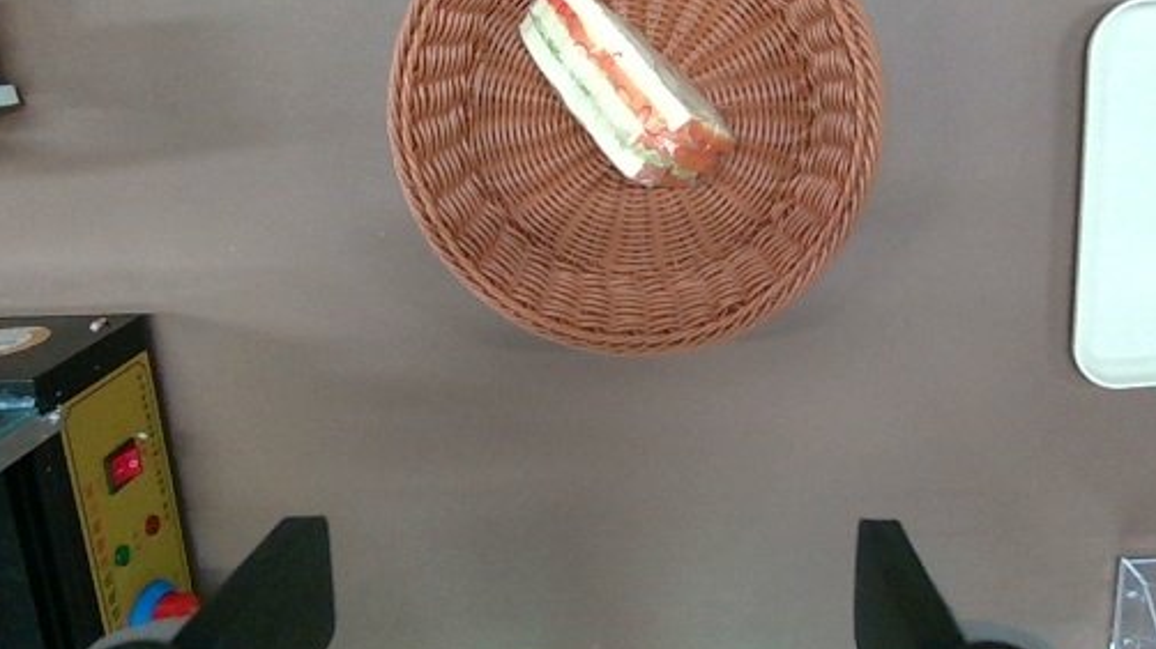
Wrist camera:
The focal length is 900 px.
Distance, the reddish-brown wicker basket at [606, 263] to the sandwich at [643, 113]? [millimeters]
About 158mm, straight-line.
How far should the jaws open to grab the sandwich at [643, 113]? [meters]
Roughly 0.054m.
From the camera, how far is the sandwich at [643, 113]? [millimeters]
Somewhere near 460mm.
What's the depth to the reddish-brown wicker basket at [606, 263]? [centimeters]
Roughly 59.3cm.
